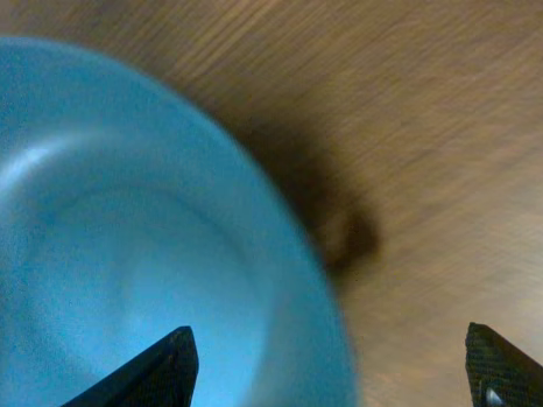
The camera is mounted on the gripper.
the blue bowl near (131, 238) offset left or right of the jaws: 7.9 centimeters to the left.
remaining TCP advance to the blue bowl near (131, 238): 6.3 centimeters.
